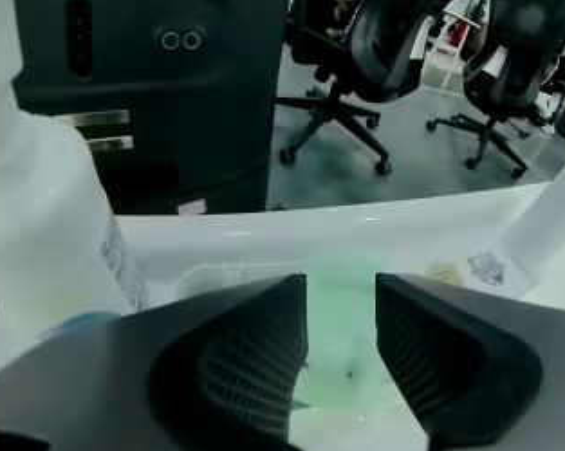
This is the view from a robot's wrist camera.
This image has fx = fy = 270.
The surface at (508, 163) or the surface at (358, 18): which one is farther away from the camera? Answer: surface at (508, 163)
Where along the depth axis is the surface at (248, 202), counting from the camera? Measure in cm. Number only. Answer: 58
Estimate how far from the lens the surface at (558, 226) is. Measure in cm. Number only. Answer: 17
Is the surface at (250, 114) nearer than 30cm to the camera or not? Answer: No.
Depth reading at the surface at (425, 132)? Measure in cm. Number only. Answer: 140
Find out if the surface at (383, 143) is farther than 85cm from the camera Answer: Yes.
